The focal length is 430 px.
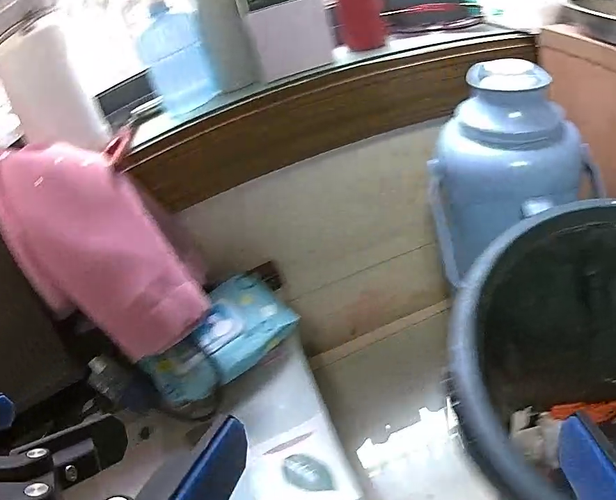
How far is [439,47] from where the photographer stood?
1.488ft

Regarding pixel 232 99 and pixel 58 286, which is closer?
pixel 58 286

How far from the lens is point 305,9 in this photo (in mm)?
427

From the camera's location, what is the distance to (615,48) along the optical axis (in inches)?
12.20

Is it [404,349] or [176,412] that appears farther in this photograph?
[404,349]

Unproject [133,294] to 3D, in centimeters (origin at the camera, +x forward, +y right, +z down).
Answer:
(38.2, -16.7, 3.7)

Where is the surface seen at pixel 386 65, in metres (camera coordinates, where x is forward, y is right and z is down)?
(0.455, 0.080, -0.212)

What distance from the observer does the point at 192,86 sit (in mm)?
472

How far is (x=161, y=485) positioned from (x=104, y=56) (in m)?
0.64

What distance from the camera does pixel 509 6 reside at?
1.457 ft

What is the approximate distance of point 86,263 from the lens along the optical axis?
14.76 inches

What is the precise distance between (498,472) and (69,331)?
0.45 metres

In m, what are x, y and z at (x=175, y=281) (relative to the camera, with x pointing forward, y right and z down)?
(0.396, -0.127, 0.027)

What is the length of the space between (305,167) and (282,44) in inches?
5.89

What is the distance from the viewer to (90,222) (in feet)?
1.24

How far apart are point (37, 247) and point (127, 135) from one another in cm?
16.1

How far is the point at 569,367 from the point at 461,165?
0.23 meters

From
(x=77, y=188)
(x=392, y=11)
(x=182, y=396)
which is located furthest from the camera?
(x=392, y=11)

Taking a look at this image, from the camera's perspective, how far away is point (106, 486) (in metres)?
0.41

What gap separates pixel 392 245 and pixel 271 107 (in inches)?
10.67

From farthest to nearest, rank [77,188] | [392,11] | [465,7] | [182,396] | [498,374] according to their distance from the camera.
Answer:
[392,11] → [465,7] → [182,396] → [77,188] → [498,374]

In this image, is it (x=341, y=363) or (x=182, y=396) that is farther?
(x=341, y=363)

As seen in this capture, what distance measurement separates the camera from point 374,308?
0.66 meters
